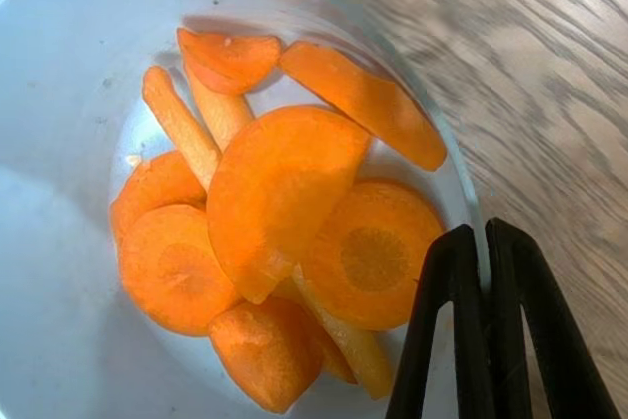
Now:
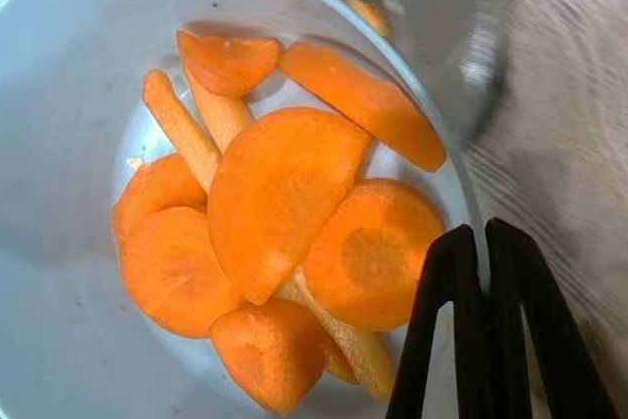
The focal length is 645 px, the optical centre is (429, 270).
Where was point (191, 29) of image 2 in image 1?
moved
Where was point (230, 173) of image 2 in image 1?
moved
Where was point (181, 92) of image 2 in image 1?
moved
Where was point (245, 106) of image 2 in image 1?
moved
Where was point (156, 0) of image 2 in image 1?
moved
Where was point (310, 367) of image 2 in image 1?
moved
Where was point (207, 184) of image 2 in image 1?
moved
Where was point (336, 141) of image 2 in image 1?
moved
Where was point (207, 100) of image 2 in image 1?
moved
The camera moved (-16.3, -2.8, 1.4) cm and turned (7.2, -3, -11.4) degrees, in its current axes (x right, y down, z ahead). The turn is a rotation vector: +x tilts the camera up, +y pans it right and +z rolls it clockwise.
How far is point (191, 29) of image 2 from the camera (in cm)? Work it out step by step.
Match in image 1: it moved, so can't triangulate
Depth ≈ 14.5 cm
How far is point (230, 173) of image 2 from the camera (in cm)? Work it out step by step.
Match in image 1: it moved, so can't triangulate
Depth ≈ 14.9 cm
